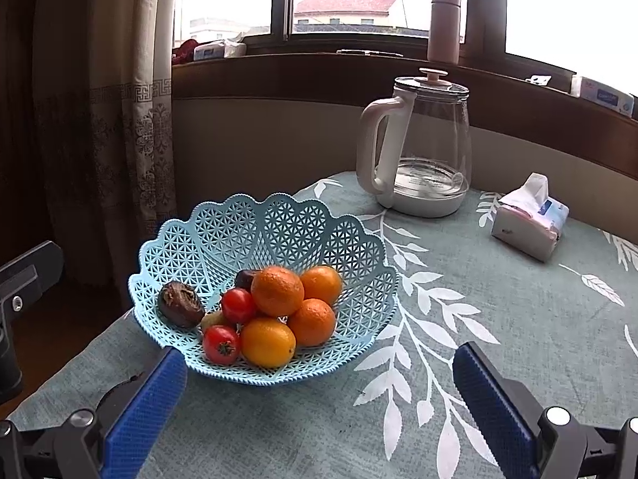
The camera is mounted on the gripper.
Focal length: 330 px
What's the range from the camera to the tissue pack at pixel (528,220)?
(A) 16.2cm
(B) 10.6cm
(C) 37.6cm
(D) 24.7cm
C
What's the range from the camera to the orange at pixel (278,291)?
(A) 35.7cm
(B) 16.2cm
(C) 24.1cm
C
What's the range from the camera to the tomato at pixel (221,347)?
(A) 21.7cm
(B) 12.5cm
A
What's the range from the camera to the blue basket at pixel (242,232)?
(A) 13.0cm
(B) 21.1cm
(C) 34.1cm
C
